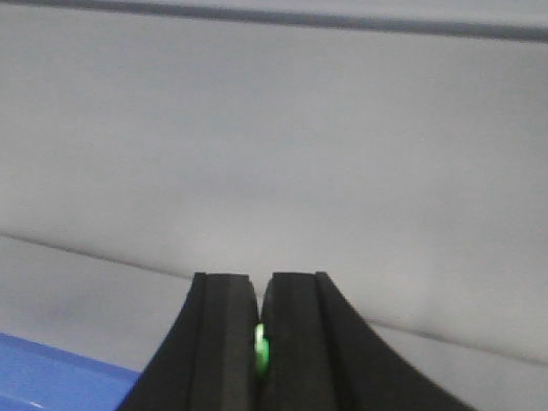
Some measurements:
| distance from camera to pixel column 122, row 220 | 57.3 cm |
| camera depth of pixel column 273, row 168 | 50.3 cm |
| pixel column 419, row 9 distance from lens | 17.5 cm |
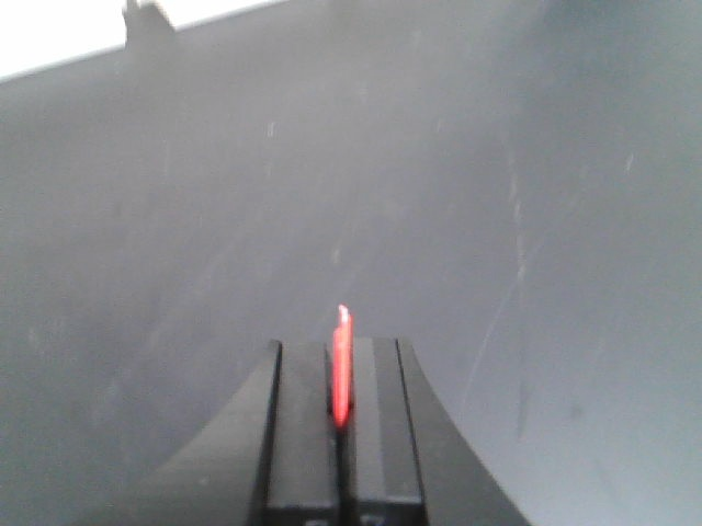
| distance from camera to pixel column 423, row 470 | 7.7 cm |
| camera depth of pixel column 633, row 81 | 35.4 cm |
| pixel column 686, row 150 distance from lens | 30.9 cm |
